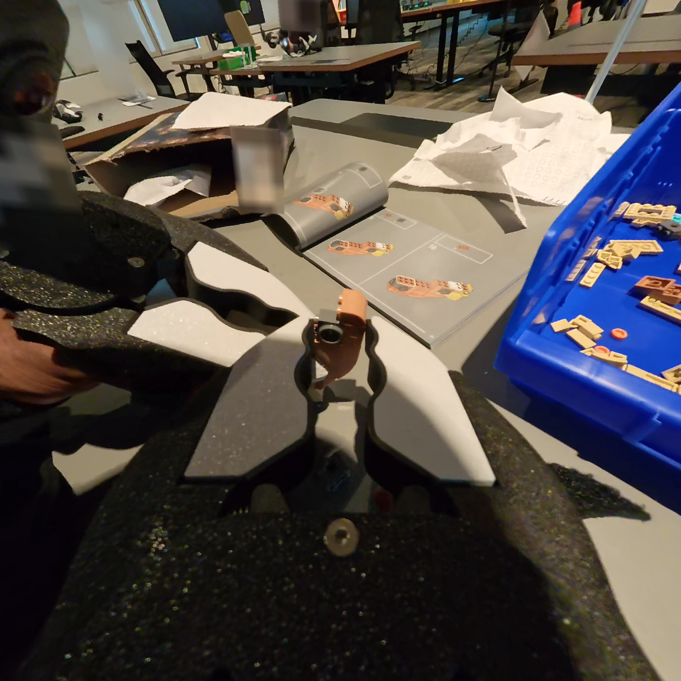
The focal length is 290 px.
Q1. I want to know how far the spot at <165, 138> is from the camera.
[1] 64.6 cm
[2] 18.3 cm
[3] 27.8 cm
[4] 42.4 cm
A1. 4

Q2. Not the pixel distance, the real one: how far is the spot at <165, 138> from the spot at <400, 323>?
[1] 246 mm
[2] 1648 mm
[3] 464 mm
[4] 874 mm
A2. 3

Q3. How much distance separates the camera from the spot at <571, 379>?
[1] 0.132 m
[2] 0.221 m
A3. 1

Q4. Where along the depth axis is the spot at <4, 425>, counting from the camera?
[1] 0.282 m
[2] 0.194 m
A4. 2

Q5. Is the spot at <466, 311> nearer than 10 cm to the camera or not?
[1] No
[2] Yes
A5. 1

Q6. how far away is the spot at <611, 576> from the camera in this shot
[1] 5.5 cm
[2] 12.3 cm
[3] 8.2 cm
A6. 2

